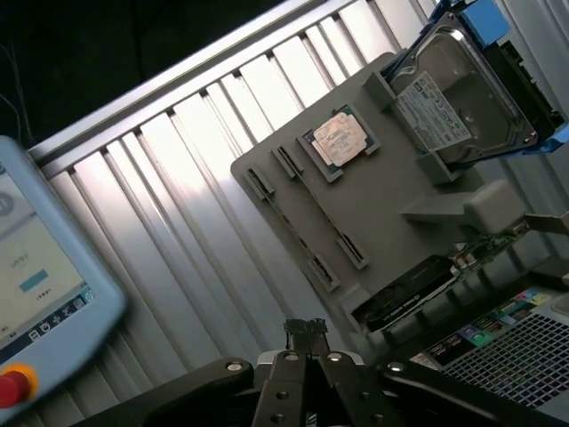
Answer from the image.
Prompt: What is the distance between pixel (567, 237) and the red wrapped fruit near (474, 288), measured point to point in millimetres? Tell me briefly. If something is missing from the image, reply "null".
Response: null

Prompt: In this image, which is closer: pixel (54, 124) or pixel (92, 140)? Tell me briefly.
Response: Pixel (92, 140) is closer to the camera.

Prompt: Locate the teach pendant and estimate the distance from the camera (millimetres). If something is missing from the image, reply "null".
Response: (36, 285), 328 mm

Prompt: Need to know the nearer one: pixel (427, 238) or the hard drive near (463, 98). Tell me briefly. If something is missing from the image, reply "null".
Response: It's the hard drive near (463, 98).

